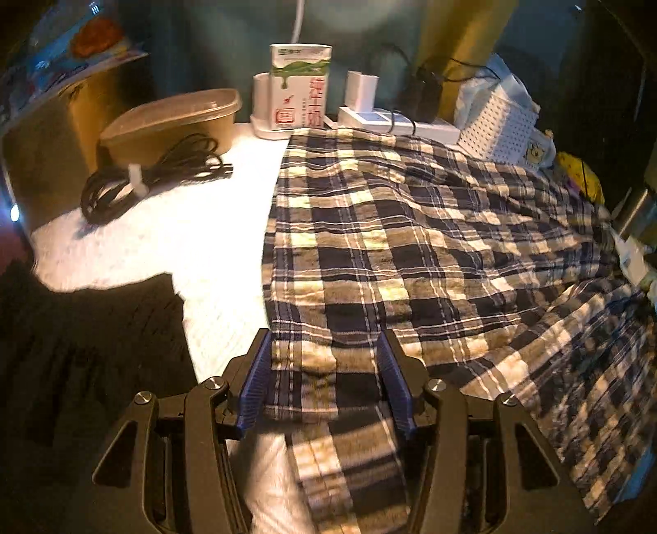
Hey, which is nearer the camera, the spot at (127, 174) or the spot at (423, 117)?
the spot at (127, 174)
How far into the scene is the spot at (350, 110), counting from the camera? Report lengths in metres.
about 0.292 meters
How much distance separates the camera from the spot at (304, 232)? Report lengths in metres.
about 0.167 meters
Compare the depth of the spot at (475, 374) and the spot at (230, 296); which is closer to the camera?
the spot at (475, 374)
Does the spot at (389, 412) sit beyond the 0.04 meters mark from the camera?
yes
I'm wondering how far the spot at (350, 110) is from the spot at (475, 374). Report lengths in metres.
about 0.335 meters
